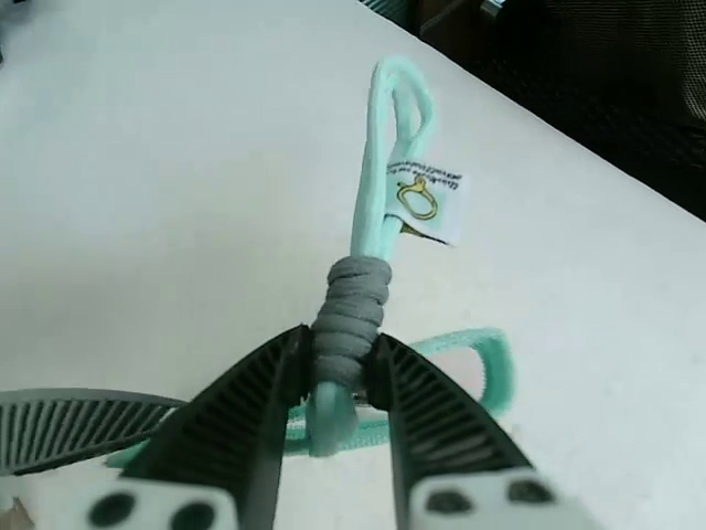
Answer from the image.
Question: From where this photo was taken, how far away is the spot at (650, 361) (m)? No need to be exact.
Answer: approximately 0.38 m

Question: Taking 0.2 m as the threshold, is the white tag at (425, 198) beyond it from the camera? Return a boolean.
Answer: false

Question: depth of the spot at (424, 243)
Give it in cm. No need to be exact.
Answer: approximately 41 cm

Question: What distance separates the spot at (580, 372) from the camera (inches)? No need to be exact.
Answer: approximately 15 in

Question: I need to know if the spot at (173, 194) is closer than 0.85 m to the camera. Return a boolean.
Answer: true

